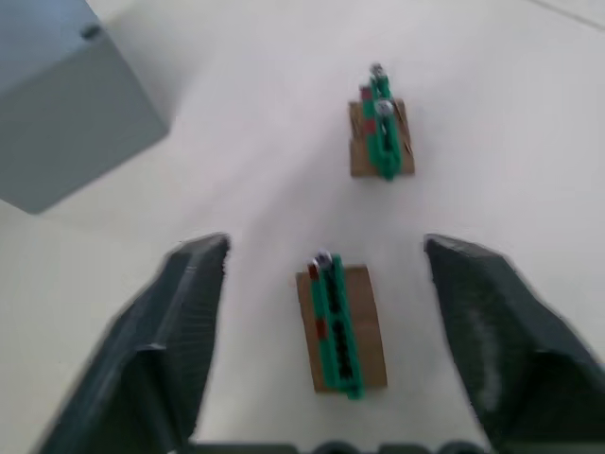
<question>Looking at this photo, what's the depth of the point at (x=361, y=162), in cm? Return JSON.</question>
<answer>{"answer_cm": 16.0}</answer>
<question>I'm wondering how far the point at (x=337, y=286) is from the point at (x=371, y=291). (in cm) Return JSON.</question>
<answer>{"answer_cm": 1.5}</answer>
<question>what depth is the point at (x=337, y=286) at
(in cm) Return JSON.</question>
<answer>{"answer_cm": 12.4}</answer>
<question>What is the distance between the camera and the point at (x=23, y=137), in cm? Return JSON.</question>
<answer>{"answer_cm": 13.9}</answer>
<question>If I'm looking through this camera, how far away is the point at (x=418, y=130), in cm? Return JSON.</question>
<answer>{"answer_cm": 16.6}</answer>
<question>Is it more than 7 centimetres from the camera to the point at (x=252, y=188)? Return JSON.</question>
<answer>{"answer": true}</answer>
